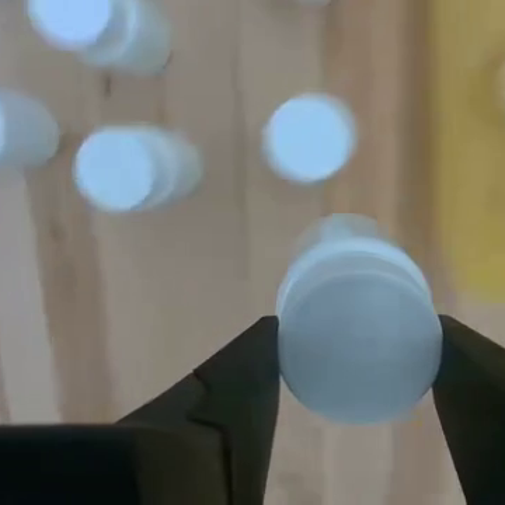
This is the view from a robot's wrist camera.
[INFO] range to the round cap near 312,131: 19 centimetres
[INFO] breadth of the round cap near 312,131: 4 centimetres
